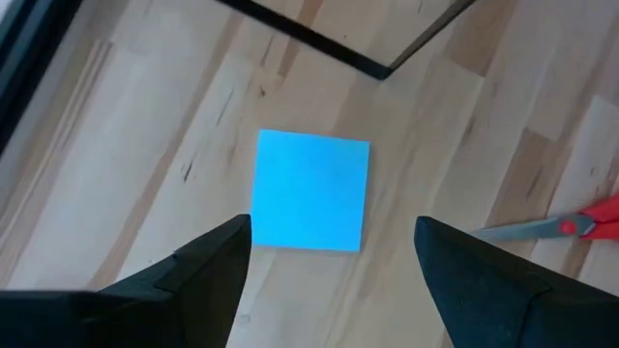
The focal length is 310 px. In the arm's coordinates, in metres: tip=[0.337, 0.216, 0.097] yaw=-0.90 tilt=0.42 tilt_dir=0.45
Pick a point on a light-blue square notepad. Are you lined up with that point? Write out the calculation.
Light-blue square notepad: at (309, 189)
Where the gripper would land: (312, 213)
Offset right in the picture ≈ -0.002 m
Offset up in the picture ≈ 0.017 m
Picture right, in the arm's axes = (cos(yaw), sin(yaw)) = (cos(-0.90), sin(-0.90)) = (0.622, -0.783)
Picture up, in the arm's axes = (-sin(yaw), cos(yaw)) = (0.783, 0.622)
Move = offset right · picture right + offset up · picture up = -0.002 · (0.622, -0.783) + 0.017 · (0.783, 0.622) = (0.012, 0.012) m
New position = tip + move = (0.337, 0.216) + (0.012, 0.012) = (0.349, 0.228) m
Length of the move = √(0.012² + 0.012²) = 0.017 m
Lined up (within 0.02 m)? 0.017 < 0.02, so yes
